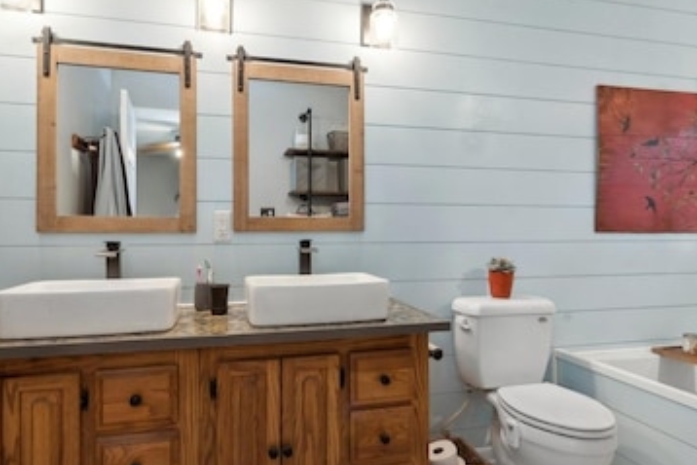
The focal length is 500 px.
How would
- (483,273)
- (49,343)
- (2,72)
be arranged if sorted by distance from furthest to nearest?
1. (483,273)
2. (2,72)
3. (49,343)

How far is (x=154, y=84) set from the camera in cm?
212

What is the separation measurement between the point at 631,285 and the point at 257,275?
79.5 inches

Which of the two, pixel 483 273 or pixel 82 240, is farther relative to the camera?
pixel 483 273

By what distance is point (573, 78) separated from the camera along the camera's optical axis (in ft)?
8.54

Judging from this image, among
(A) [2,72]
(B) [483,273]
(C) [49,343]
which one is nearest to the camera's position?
(C) [49,343]

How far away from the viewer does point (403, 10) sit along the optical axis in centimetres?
239

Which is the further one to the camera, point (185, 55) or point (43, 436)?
point (185, 55)

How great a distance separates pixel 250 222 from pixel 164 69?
727 millimetres

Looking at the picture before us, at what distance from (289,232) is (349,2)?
110 cm

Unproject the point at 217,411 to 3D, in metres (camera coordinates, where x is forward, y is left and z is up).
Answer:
(1.67, 0.43, -0.59)

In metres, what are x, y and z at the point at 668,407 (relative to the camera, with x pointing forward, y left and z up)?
(1.96, -1.29, -0.71)

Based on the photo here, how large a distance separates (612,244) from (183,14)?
2.40m

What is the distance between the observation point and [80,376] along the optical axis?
158 centimetres

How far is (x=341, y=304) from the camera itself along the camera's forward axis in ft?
5.90

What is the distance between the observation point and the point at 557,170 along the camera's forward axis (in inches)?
102

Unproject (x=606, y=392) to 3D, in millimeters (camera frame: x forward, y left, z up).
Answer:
(2277, -1207, -744)

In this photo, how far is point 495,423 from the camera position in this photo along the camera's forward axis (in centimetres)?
230

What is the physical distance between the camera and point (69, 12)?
2063mm

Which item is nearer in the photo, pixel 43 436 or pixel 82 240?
pixel 43 436

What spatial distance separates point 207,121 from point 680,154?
2520 mm

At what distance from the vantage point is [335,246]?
7.57 feet

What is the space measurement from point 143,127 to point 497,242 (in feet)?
5.65
